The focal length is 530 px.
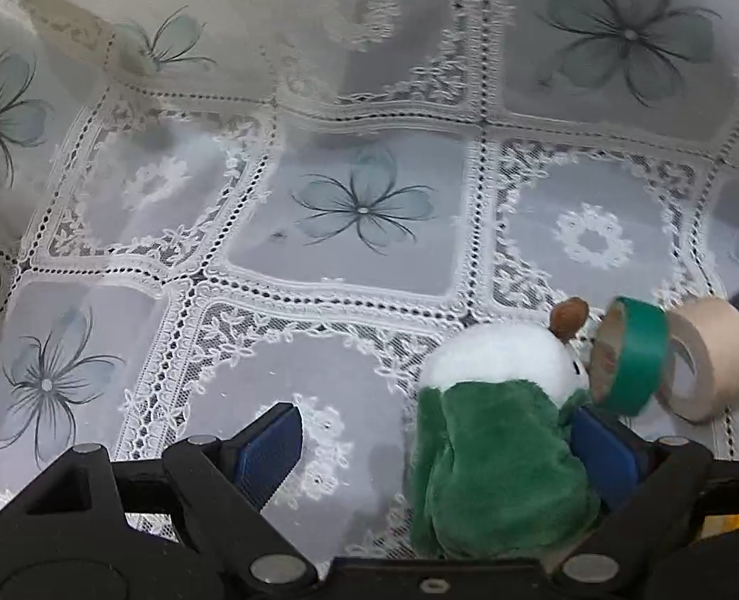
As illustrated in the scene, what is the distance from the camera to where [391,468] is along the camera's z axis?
7.77 inches

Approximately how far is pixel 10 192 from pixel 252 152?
0.491 ft

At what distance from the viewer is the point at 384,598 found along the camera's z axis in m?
0.056

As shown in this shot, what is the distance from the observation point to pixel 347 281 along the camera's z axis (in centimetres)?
24.7

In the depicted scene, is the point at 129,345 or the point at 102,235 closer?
the point at 129,345

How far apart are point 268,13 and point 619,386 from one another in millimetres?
231

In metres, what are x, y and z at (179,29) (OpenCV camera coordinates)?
(-0.102, -0.137, 0.235)

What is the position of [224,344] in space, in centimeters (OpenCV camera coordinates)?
(-6.4, 1.9, 22.7)

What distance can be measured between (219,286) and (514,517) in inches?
7.17

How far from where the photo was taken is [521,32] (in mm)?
202

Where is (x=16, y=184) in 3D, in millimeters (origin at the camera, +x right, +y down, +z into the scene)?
(-203, -62, 247)

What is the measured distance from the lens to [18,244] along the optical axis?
0.855 feet

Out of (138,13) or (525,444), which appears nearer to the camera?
(525,444)

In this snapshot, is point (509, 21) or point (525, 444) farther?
point (509, 21)

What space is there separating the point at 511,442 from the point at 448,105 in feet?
0.632

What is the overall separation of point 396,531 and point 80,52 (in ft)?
0.933

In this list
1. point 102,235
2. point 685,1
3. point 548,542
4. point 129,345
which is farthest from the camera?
point 102,235

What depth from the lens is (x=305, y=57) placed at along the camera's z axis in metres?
0.252

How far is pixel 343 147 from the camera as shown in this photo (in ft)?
0.959

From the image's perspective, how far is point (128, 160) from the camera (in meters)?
0.292

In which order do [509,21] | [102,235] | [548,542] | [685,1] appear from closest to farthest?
[548,542], [685,1], [509,21], [102,235]

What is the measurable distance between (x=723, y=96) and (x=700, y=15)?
4.2 cm

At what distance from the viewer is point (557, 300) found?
0.778 feet
